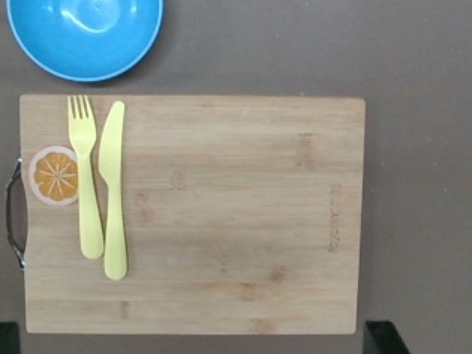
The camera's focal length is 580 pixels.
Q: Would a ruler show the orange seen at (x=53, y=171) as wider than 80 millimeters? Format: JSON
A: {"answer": false}
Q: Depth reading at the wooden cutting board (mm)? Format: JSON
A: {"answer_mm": 563}
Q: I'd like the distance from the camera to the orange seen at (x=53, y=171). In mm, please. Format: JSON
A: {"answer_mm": 553}
